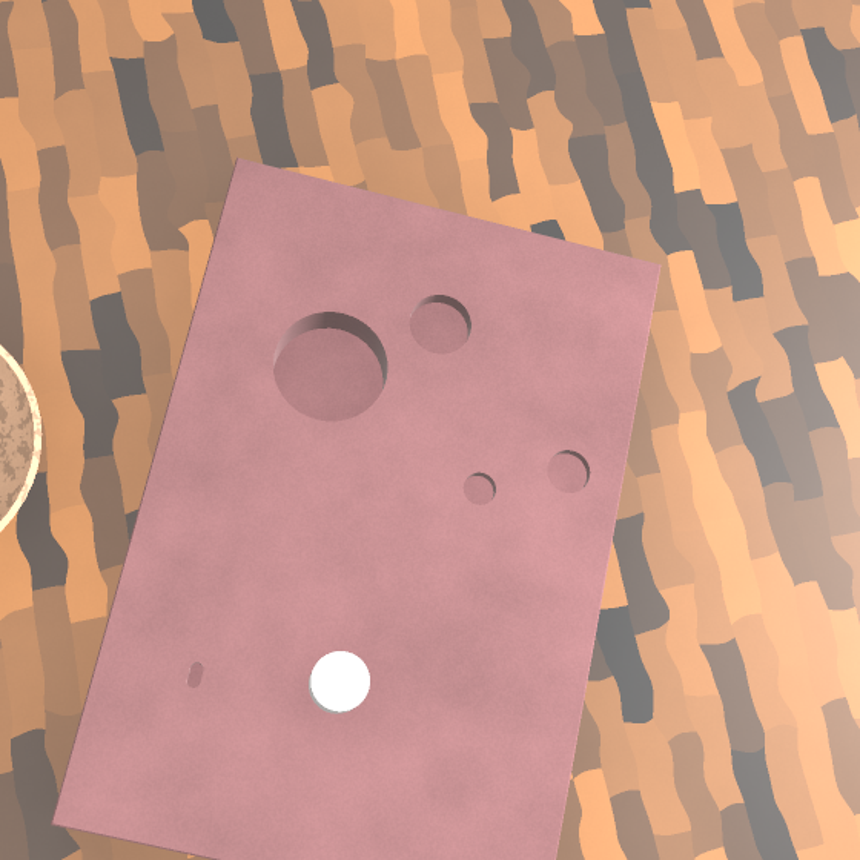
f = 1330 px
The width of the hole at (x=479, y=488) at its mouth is 0.010 meters.
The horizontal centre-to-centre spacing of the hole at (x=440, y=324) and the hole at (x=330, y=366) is 0.038 meters.
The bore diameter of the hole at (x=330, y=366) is 0.036 meters.
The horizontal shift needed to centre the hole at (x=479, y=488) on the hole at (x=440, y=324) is 0.055 meters.
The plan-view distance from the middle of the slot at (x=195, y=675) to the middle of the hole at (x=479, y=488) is 0.104 meters.
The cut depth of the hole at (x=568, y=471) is 0.005 meters.
